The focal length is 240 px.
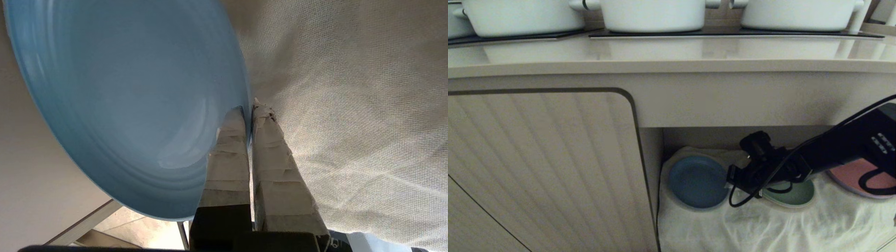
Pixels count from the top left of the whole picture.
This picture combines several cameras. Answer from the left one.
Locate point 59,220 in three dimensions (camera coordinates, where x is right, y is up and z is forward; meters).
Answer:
(-0.166, -0.095, 0.241)

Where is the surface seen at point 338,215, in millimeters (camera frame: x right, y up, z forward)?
(78, -60, 158)

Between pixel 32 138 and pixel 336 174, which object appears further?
pixel 32 138

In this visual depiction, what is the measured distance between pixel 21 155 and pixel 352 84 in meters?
0.270

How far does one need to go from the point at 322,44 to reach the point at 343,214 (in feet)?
0.364

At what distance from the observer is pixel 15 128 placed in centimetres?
20.9

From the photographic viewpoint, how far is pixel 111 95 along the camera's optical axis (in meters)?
0.204

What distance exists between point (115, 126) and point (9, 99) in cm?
9.1

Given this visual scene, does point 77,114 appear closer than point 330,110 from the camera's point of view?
No

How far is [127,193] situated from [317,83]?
179mm

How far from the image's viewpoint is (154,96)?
18.9 cm

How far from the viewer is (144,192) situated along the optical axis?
21.0 cm

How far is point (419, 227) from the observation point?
130mm

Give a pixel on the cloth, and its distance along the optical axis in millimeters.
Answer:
(360,101), 125 millimeters

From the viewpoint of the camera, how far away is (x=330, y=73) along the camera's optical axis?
0.423ft

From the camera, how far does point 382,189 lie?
0.133 meters

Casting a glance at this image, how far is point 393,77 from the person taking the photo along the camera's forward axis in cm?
11.3

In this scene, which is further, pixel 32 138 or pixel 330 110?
pixel 32 138

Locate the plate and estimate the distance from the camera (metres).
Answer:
(131, 94), 0.197 metres
